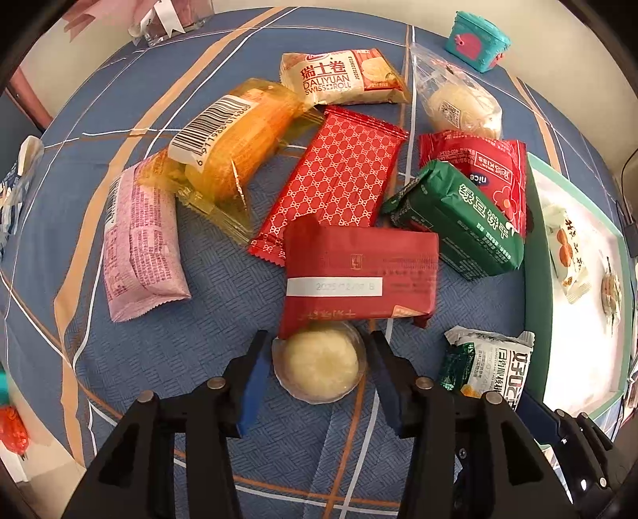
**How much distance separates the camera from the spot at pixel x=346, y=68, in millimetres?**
128

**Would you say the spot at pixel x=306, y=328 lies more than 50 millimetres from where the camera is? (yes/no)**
Yes

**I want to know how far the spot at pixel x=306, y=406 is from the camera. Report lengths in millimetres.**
113

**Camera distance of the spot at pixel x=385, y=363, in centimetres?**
8.9

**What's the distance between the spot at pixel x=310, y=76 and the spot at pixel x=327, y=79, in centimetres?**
1.2

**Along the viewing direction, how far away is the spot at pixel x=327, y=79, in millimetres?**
129

